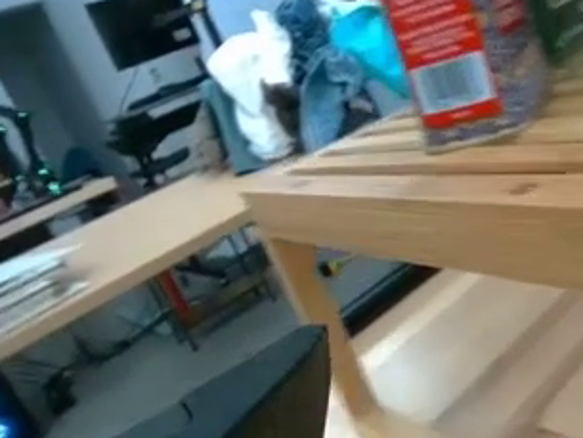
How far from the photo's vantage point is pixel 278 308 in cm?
282.0

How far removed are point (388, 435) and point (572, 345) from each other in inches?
5.32

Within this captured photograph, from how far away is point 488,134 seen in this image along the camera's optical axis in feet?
0.794

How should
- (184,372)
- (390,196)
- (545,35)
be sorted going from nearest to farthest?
(390,196), (545,35), (184,372)

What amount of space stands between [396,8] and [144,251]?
101.5cm

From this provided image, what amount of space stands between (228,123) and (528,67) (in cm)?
134.3

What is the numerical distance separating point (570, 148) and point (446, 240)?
53mm

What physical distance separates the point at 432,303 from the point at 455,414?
0.159 meters

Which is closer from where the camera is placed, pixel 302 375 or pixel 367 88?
pixel 302 375

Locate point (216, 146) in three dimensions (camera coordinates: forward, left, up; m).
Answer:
(1.724, 0.187, 0.191)

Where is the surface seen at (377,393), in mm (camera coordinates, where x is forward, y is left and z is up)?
(437, -62, -125)

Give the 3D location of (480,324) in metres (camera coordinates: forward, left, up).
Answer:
(0.459, -0.146, -0.081)

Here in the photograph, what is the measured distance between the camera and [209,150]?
5.698 feet

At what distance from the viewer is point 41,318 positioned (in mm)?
1049

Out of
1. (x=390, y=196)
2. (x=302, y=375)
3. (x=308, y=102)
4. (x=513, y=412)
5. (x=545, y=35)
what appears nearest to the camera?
(x=302, y=375)

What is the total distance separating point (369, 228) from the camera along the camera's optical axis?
0.830ft

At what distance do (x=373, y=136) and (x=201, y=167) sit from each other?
58.10 inches

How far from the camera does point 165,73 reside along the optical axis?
372.7 centimetres

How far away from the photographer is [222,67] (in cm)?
155.9

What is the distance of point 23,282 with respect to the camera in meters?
1.106

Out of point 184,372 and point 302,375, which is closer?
point 302,375

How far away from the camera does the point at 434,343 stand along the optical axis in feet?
1.517
